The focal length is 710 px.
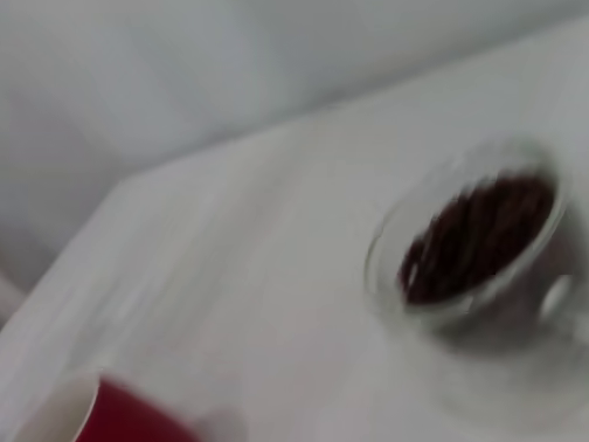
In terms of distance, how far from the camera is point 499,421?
292 mm

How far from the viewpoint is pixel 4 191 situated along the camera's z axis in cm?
119.1

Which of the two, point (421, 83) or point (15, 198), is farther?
point (15, 198)

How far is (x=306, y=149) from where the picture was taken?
0.620 meters

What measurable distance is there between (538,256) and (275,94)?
48.5 cm

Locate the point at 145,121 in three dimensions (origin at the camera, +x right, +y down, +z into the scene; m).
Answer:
(-0.173, -0.117, 0.833)

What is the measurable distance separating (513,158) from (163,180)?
24.32 inches

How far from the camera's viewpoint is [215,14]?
0.639 meters

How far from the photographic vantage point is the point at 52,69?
2.747 feet

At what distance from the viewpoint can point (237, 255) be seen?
57.1 centimetres

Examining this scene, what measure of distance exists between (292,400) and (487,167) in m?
0.180

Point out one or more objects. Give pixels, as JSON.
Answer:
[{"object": "glass", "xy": [475, 261]}]

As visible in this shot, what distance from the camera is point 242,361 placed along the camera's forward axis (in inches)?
18.14

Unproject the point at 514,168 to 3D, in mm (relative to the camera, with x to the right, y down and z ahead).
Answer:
(89, -21, 285)

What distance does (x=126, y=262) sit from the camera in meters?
0.743

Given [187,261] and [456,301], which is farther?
[187,261]

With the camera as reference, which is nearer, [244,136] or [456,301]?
[456,301]

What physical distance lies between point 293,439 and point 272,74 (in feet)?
1.263
